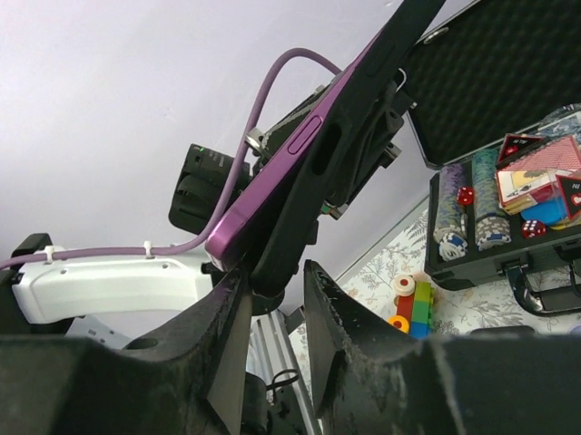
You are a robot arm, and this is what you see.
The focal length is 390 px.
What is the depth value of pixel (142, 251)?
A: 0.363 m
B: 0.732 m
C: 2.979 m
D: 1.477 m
A
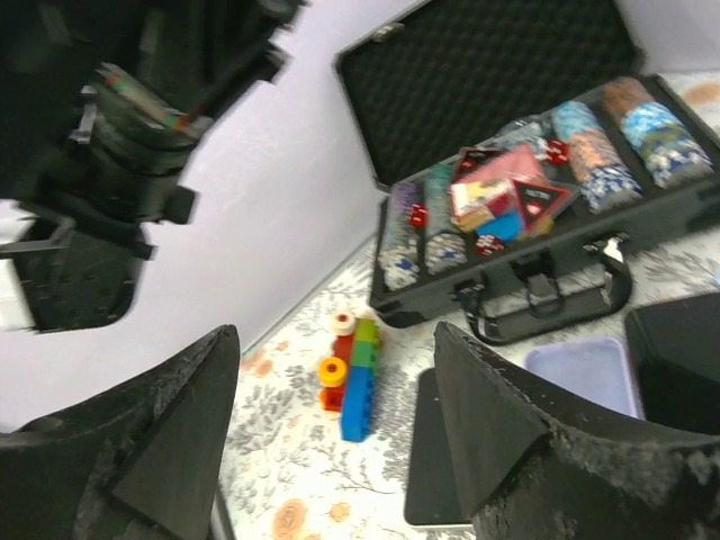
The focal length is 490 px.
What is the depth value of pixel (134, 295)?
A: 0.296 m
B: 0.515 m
A
